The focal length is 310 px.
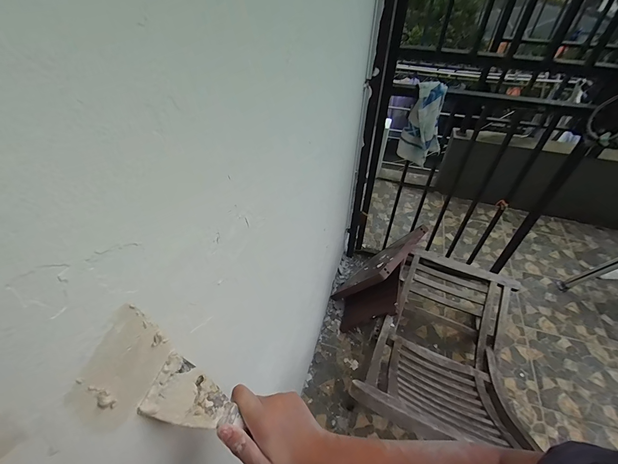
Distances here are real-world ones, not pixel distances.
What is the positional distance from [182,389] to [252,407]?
0.254 ft

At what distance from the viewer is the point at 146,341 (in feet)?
0.827

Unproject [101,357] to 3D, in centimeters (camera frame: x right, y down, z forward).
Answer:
(-14.2, 8.6, 20.9)

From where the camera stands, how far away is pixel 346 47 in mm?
1324

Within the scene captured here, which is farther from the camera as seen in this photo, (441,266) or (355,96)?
(441,266)

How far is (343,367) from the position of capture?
5.042 ft

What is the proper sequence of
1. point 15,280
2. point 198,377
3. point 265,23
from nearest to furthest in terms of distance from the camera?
point 15,280 < point 198,377 < point 265,23

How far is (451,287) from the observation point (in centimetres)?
164.1

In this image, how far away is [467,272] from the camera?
1.577 meters

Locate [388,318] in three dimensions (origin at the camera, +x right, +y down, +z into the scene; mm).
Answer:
(360, 392, 1390)

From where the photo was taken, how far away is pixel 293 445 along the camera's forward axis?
0.316 m

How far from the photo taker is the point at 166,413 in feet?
0.904

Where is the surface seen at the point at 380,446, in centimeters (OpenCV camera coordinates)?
(8.2, 24.5, 34.9)

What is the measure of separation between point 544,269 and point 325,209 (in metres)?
1.560

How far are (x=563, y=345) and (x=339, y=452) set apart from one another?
1.963m

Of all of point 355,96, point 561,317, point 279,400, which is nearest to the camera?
point 279,400

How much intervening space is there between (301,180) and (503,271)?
151.3cm

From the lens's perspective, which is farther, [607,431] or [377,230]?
[377,230]

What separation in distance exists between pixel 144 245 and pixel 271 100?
1.639 metres

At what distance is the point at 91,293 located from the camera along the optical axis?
190 mm

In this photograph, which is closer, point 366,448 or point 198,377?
point 198,377

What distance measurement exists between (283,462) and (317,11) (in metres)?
1.597

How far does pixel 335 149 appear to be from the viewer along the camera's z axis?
1631 millimetres
